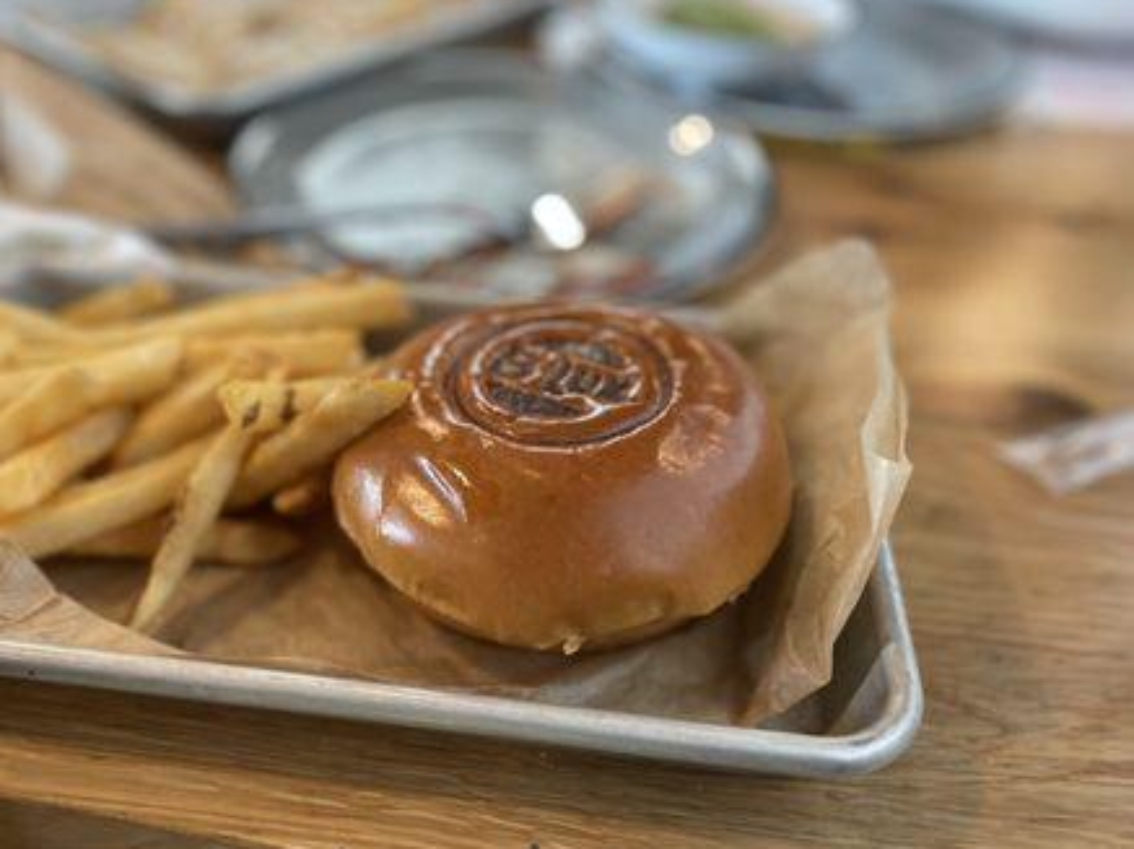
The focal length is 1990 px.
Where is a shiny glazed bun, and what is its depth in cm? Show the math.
Position in the image: (567, 479)
Opposite edges: (333, 484), (784, 468)
Size in the image = sqrt((784 - 333)^2 + (484 - 468)^2) = 451 px
Actual size ≈ 11.0 cm
Depth = focal length * actual size / size in the image = 1990 * 11.0 / 451 = 48.5 cm
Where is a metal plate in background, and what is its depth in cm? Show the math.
Position in the image: (509, 170)
Opposite edges: (234, 144), (769, 206)
Size in the image = sqrt((769 - 234)^2 + (206 - 144)^2) = 539 px
Actual size ≈ 20.5 cm
Depth = focal length * actual size / size in the image = 1990 * 20.5 / 539 = 75.7 cm
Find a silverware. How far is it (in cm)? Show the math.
Position in the image: (336, 216)
Opposite edges: (146, 229), (525, 219)
Size in the image = sqrt((525 - 146)^2 + (229 - 219)^2) = 379 px
Actual size ≈ 12.9 cm
Depth = focal length * actual size / size in the image = 1990 * 12.9 / 379 = 67.7 cm
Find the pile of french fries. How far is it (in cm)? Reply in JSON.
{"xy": [131, 414], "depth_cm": 53.7}
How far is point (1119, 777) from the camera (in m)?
0.482
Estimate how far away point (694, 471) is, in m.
0.483
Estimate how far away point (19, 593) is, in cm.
48.7
